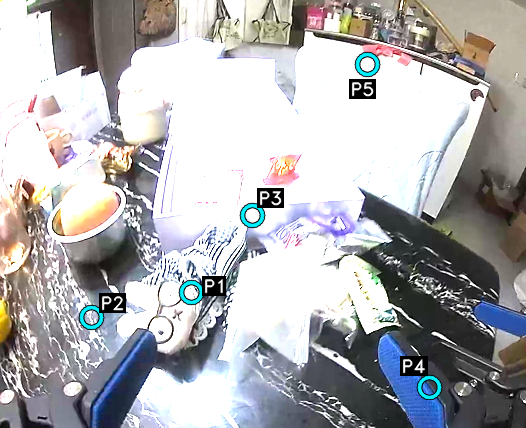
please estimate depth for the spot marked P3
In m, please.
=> 0.264
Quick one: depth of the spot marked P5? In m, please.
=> 0.589
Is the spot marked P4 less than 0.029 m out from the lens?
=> No.
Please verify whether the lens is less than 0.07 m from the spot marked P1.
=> No.
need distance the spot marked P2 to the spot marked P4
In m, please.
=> 0.273
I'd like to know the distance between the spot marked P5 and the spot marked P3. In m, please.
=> 0.584
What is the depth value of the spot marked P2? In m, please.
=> 0.211
